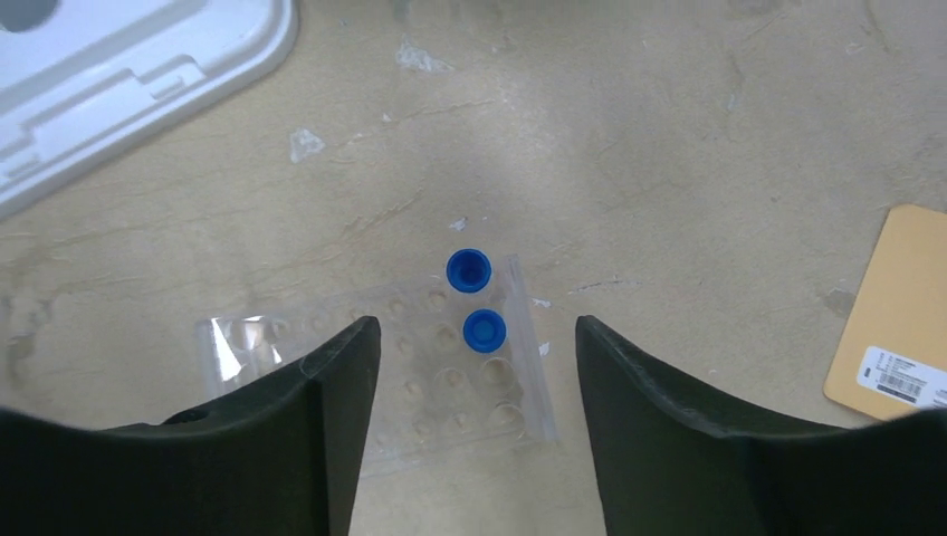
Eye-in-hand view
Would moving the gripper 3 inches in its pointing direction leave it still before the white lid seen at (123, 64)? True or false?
true
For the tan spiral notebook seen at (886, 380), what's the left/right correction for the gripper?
right by 7.4 inches
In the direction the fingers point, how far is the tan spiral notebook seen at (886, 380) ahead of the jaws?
about 0.7 inches
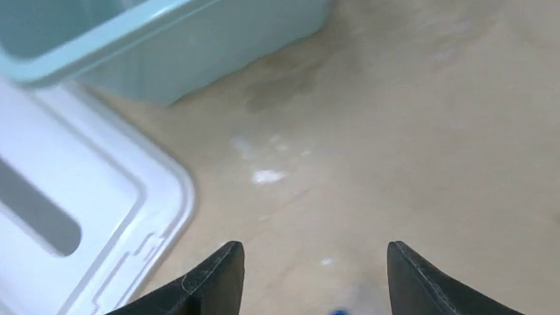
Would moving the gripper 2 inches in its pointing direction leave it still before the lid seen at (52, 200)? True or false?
true
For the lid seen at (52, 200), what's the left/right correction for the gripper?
left by 9.1 inches
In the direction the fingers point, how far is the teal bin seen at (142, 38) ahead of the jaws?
about 4.9 inches
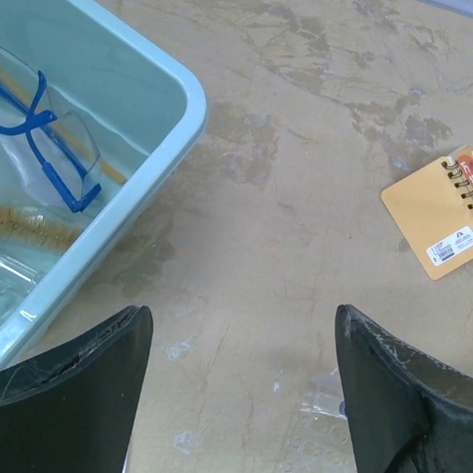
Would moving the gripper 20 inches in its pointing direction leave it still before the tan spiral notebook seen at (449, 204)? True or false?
false
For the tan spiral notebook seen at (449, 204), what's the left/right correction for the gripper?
right by 7.7 inches
